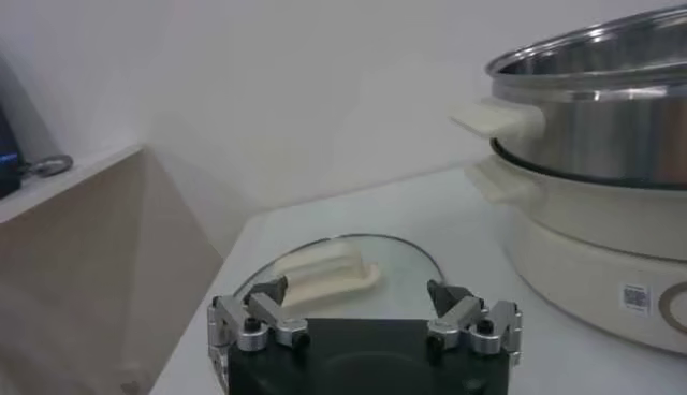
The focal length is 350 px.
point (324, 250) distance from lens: 0.402 m
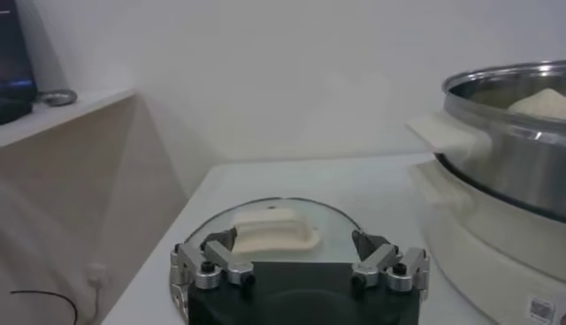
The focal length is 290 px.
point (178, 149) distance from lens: 0.728 m
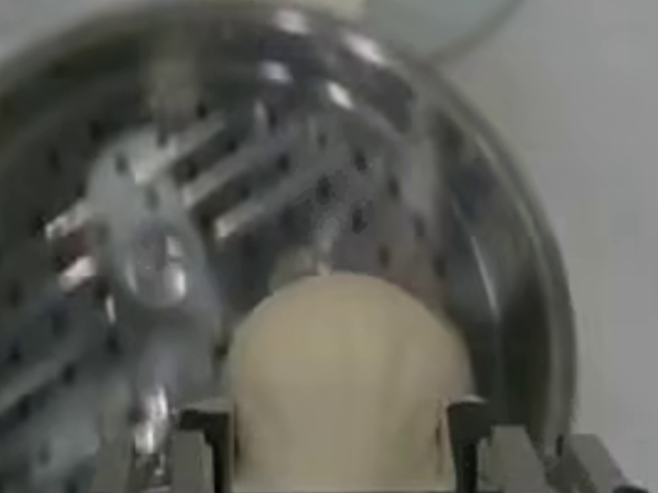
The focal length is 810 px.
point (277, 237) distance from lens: 0.392 m
